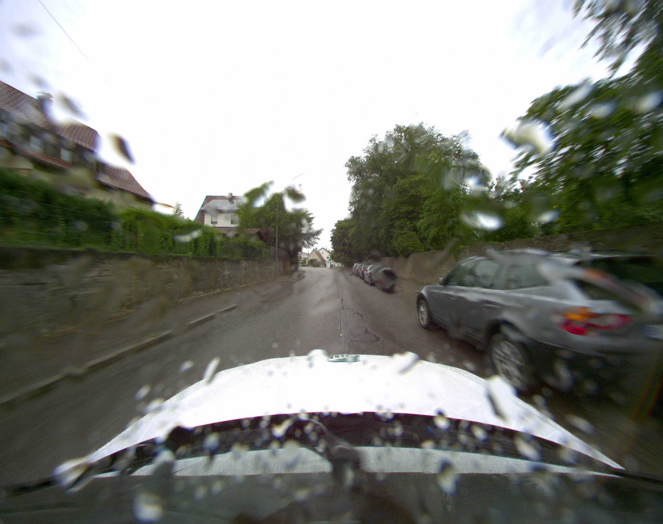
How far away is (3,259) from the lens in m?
4.34

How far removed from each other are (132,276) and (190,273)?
2800mm

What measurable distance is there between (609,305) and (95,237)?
10.3 meters

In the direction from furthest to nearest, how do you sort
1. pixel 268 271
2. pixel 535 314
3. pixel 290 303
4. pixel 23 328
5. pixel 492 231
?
1. pixel 268 271
2. pixel 492 231
3. pixel 290 303
4. pixel 23 328
5. pixel 535 314

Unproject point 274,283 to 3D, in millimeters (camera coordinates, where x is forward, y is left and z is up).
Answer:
(17788, 4450, -1632)

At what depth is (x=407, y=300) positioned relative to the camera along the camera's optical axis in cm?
984

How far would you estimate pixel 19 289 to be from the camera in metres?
4.49

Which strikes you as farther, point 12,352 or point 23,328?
point 23,328

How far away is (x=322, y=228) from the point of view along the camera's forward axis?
2210 inches

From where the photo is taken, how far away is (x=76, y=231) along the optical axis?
21.4ft

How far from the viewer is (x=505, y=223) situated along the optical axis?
10.8 meters

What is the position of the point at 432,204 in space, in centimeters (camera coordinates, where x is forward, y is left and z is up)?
(1482, -579, 333)

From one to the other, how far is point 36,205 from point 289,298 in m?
7.71

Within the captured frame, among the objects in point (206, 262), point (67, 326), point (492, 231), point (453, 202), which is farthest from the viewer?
point (453, 202)

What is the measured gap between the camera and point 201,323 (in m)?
6.46

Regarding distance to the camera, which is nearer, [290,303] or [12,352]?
[12,352]

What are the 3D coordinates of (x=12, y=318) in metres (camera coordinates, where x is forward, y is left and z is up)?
(4.37, 5.71, -1.01)

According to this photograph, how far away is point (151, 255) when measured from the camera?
315 inches

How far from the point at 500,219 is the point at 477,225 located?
1.04m

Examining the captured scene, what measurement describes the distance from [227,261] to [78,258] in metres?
7.64

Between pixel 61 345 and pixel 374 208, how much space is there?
94.1 feet

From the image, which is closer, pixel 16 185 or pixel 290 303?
pixel 16 185

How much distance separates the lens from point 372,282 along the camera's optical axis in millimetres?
16338
